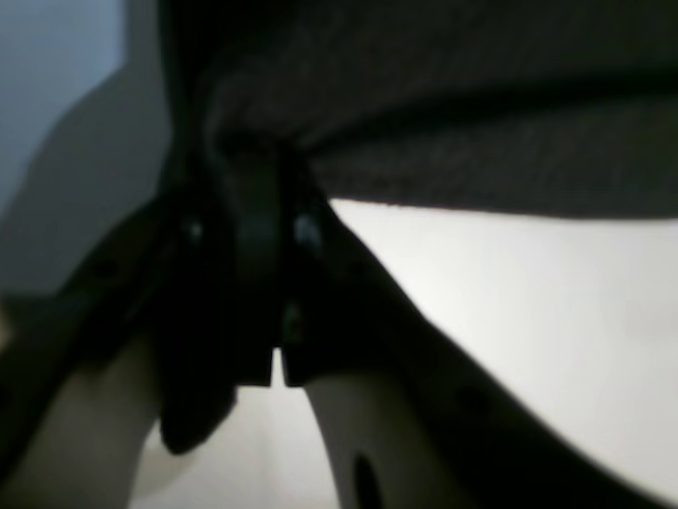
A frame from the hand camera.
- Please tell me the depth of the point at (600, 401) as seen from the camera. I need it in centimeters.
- 20.3 centimeters
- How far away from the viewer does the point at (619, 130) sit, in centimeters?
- 16.6 centimeters
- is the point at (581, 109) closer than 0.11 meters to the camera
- no
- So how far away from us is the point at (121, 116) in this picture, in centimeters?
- 10.8 centimeters
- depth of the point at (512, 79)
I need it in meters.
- 0.149 meters
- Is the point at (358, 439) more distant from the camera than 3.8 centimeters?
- yes
